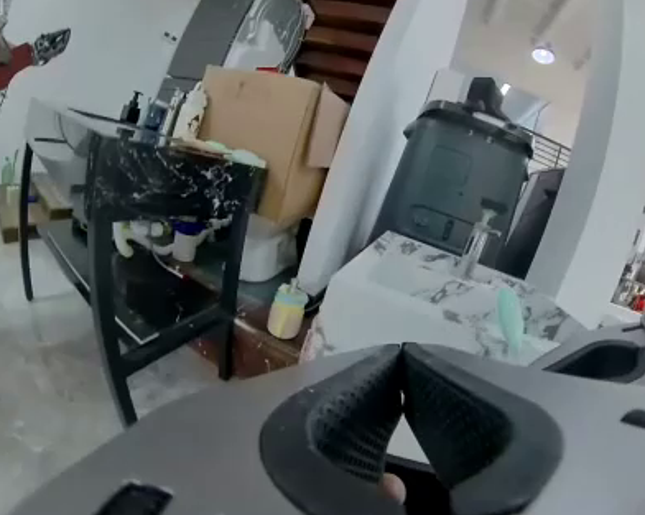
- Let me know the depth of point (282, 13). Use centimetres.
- 113.2 cm
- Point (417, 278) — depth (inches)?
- 21.8 in
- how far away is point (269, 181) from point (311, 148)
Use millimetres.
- 179 mm
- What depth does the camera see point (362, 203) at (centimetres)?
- 116.5 cm
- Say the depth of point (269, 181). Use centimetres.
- 81.6 cm
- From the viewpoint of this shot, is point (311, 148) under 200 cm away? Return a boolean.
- true
